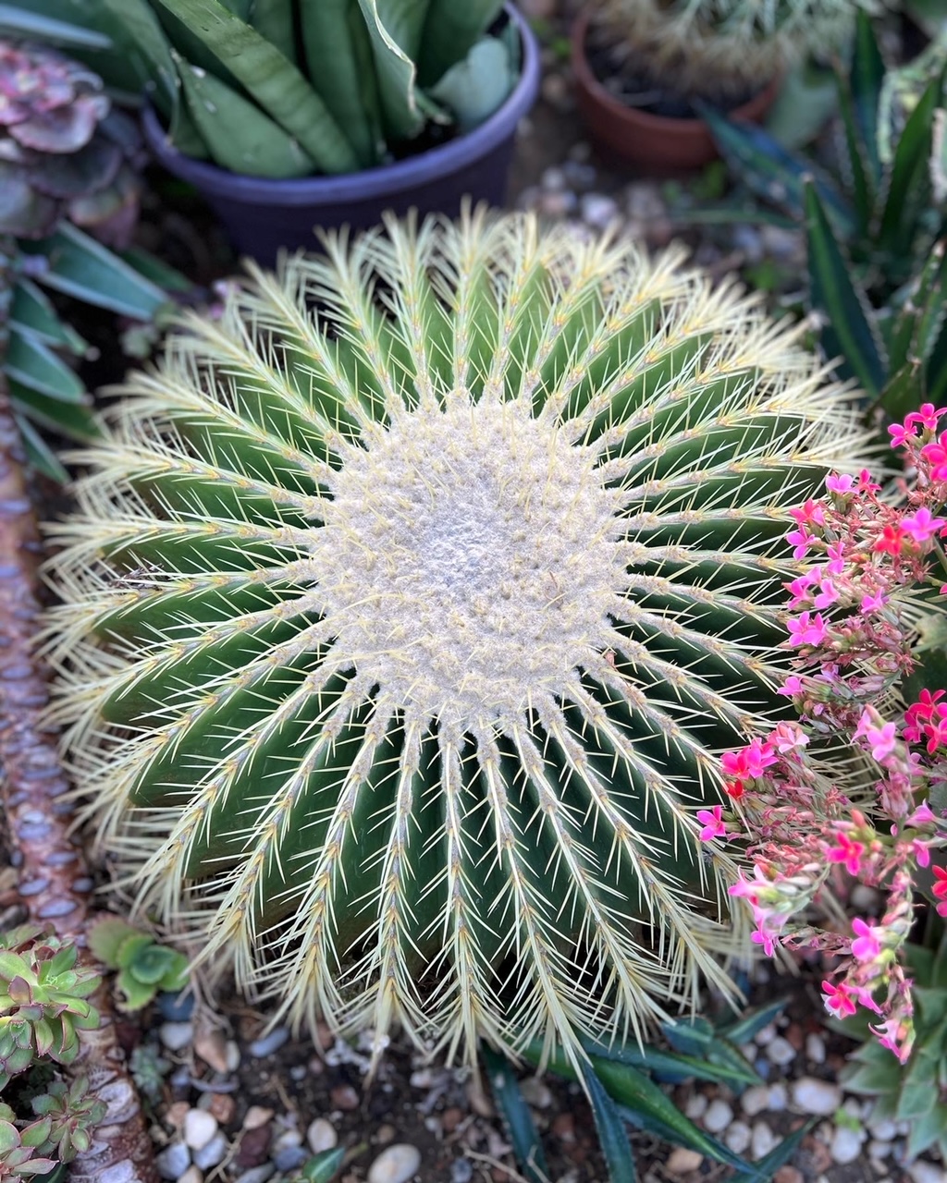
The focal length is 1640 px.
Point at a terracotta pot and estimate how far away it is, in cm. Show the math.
Location: (645, 126)
Edge pixels: (577, 95), (759, 121)
Apparent span = √((759 - 577)² + (121 - 95)²) = 184 px
Physical span ≈ 16.1 cm
Distance = focal length · physical span / apparent span = 1640 · 16.1 / 184 = 143.5 cm
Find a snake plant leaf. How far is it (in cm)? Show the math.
Location: (841, 304)
Edge pixels: (807, 186), (871, 394)
Apparent span = √((871 - 807)² + (394 - 186)²) = 218 px
Physical span ≈ 15.9 cm
Distance = focal length · physical span / apparent span = 1640 · 15.9 / 218 = 119.6 cm
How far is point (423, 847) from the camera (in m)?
0.91
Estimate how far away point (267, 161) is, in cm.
115.4
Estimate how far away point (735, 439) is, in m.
0.97
